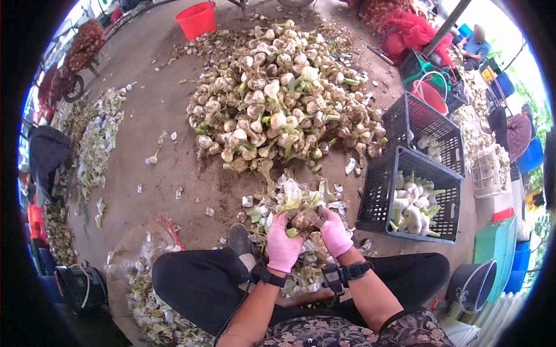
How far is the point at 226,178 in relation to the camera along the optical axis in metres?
0.689

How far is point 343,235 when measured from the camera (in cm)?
33.8

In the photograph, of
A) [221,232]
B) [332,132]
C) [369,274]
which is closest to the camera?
[369,274]

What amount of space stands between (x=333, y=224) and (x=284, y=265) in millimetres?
133

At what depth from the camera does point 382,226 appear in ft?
1.592

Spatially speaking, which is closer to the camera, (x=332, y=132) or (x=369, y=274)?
(x=369, y=274)

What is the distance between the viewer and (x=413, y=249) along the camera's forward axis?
2.151 feet

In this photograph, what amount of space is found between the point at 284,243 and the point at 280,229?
31 mm

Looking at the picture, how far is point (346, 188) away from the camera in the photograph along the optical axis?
2.315 ft

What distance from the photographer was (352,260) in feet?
1.035

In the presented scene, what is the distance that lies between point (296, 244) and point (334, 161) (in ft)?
1.534

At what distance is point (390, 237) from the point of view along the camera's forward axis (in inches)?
25.70

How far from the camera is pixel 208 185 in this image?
0.680m

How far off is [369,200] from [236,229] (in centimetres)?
51.9

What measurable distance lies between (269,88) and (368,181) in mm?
537

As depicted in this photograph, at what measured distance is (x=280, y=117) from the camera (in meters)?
0.568

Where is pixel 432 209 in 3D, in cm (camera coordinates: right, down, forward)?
(61.3, 16.4, 55.7)

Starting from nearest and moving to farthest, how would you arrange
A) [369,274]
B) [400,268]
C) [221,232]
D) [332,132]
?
[369,274], [400,268], [221,232], [332,132]

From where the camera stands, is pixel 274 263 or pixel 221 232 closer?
pixel 274 263

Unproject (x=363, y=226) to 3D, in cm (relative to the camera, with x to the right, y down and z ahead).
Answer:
(29.3, 21.8, 62.8)

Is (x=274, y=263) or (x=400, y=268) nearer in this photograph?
(x=274, y=263)

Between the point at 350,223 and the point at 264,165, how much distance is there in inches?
16.33

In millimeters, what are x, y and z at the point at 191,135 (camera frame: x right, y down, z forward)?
(-454, -165, 732)
